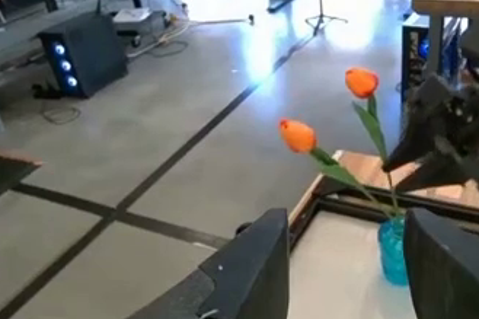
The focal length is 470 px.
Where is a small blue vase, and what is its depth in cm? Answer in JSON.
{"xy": [390, 225], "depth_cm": 67.5}
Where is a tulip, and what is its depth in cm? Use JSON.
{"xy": [361, 79], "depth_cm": 57.9}
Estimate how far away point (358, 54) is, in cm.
362.2
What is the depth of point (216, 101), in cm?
319.3
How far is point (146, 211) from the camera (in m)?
2.25
